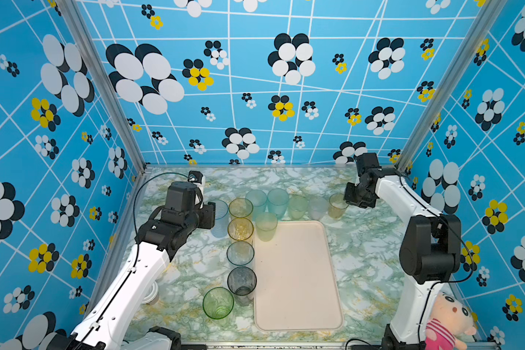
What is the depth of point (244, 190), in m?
1.157
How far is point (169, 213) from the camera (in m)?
0.577
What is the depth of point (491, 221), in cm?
79.6
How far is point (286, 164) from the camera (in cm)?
128.6
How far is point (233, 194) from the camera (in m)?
1.132
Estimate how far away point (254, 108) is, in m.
1.054
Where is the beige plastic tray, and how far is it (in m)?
(285, 286), 0.879 m
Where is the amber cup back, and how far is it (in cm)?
(245, 208), 97.4 cm
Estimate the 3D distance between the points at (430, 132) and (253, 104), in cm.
70.1
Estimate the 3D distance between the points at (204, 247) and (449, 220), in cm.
73.5
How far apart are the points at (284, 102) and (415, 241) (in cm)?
69.3
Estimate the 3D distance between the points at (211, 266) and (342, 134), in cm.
74.6
